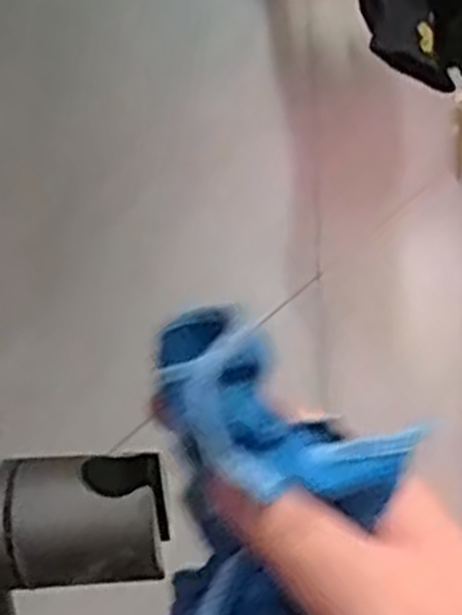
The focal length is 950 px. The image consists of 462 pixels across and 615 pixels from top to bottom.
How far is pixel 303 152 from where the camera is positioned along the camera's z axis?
0.738 m

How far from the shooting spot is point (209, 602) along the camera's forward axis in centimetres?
25.2

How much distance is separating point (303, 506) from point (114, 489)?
0.063m

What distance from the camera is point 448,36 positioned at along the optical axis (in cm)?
60.7

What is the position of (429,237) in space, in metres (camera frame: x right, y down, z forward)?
(0.277, -0.097, 1.328)

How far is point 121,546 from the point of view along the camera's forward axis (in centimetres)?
27.1

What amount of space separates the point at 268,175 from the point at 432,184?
0.648 metres

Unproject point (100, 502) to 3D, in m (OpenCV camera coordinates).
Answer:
(-0.037, 0.056, 0.271)

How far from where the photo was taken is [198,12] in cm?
57.5

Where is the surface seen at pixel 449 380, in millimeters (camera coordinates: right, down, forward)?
(346, 115, 1482)

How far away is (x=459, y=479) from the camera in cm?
153.4

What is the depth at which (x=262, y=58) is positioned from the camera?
654mm

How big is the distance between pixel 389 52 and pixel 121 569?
1.383ft

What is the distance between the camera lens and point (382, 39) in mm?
603

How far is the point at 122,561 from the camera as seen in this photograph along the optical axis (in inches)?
10.72
